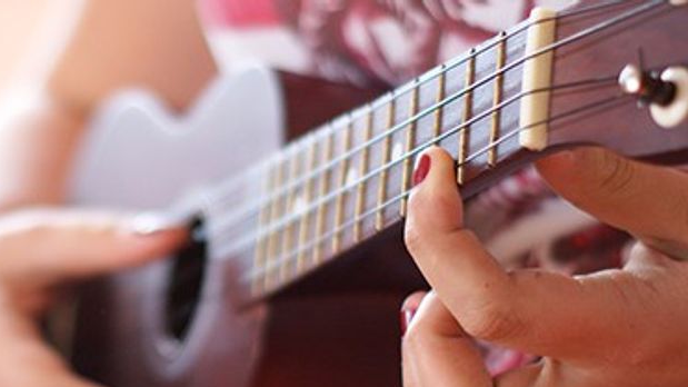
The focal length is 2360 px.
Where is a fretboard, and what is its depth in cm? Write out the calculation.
Location: (372, 165)
Edges: (221, 255), (551, 22)
Apparent size = √((551 - 221)² + (255 - 22)²) = 404 px
Real size ≈ 17.0 cm
Depth = focal length × real size / apparent size = 2360 × 17.0 / 404 = 99.3 cm
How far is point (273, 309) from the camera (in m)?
1.133
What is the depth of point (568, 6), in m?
0.868
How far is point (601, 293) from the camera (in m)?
0.851
